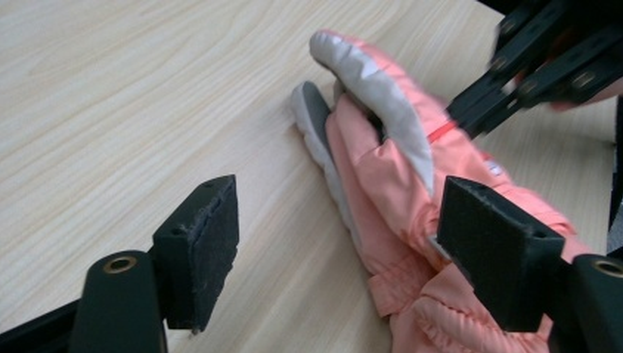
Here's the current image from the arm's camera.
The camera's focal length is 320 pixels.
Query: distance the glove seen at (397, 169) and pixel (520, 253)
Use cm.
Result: About 10.3 centimetres
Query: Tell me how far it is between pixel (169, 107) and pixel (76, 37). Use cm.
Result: About 10.0 centimetres
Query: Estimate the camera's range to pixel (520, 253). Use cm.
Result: About 6.9 centimetres
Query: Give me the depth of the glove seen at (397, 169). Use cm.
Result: About 17.0 centimetres
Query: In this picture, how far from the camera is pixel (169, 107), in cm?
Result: About 23.5 centimetres
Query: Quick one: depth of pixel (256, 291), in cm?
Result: About 18.4 centimetres
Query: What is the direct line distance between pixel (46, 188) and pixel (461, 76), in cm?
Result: About 35.5 centimetres
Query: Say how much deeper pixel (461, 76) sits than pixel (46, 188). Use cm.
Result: About 13.4 centimetres
